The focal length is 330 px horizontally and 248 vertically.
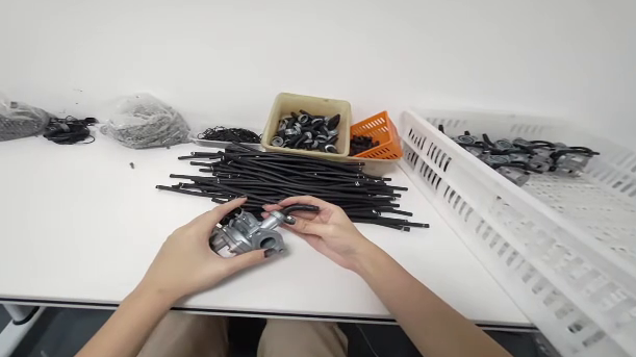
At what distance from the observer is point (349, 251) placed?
0.39 m

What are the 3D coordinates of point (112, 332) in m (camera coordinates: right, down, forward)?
(-0.170, 0.167, 0.270)

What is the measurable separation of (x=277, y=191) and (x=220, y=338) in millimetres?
329

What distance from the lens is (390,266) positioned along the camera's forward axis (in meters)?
0.38

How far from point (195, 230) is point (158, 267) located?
0.183ft

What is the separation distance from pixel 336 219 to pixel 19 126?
0.63 m

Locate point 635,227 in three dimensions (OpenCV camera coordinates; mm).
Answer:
(522, 101, 639)

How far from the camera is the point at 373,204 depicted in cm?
53.4

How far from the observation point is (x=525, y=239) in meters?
0.41

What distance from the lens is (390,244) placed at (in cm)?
48.5

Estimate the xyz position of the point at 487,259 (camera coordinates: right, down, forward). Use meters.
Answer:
(0.215, 0.134, 0.477)

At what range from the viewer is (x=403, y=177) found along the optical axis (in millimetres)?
652

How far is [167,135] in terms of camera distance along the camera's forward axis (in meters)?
0.61

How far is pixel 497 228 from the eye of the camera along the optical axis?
0.46 m

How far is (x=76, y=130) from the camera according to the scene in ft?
1.92

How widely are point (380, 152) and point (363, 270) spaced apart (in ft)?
0.91
